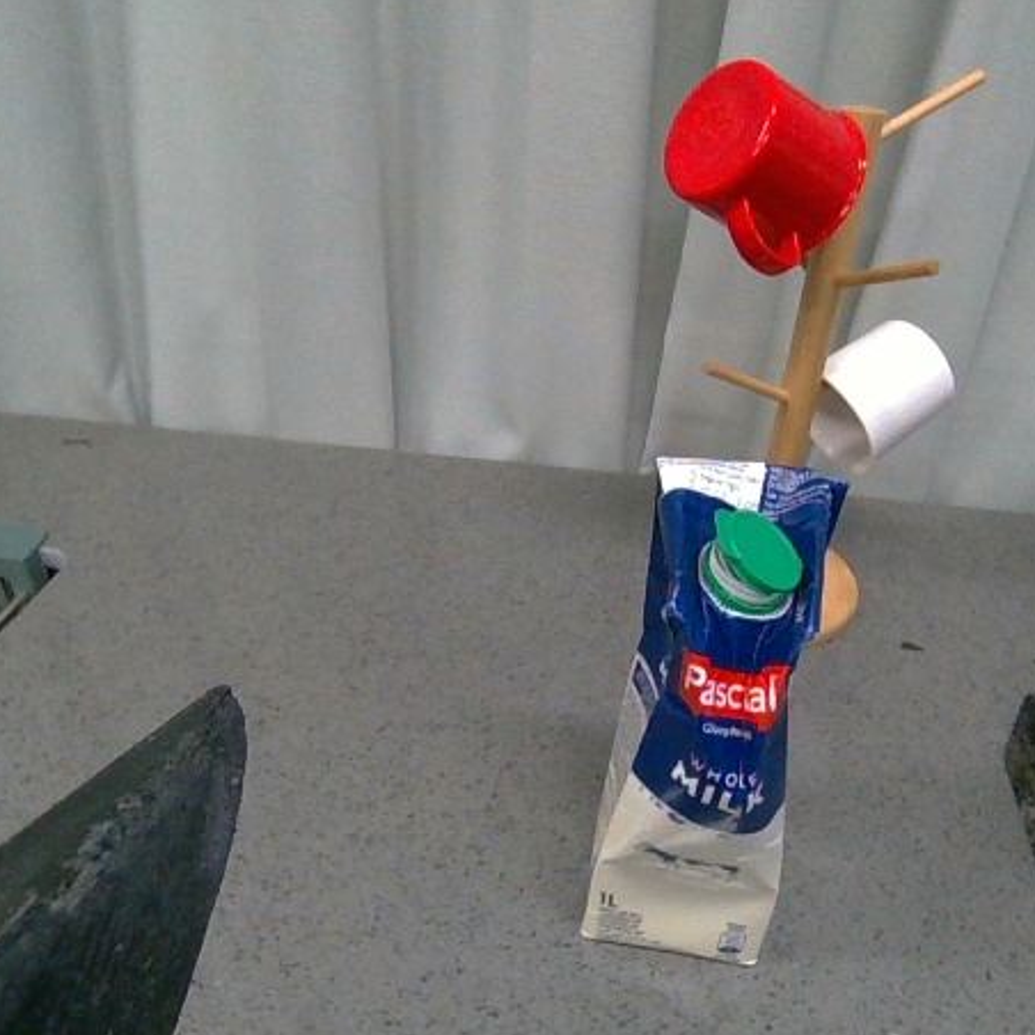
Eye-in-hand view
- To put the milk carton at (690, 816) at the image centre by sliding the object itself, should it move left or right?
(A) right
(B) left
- B
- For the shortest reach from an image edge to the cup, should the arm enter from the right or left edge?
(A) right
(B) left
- A
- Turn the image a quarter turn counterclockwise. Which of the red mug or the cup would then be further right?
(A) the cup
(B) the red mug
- A
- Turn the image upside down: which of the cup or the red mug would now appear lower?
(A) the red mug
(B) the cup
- A
